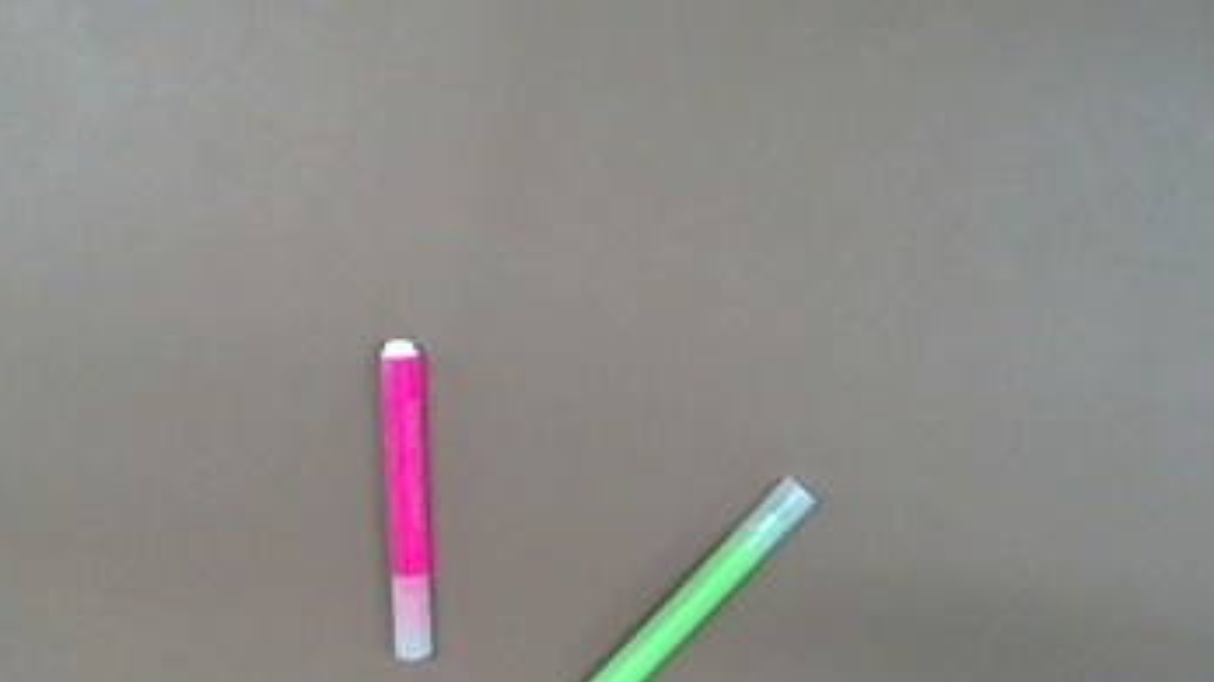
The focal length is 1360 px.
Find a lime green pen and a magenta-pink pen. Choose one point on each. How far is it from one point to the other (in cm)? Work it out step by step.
Lime green pen: at (704, 592), depth: about 55.6 cm
Magenta-pink pen: at (400, 358), depth: about 55.1 cm
Offset across the image: about 15.7 cm
Depth offset = 55.6 - 55.1 = 0.5 cm
Straight-line distance = sqrt(offset across the image^2 + depth offset^2) = sqrt(15.7^2 + 0.5^2) = 15.7 cm
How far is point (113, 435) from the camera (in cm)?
57.4
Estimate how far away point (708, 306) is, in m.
0.553
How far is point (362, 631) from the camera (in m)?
0.577
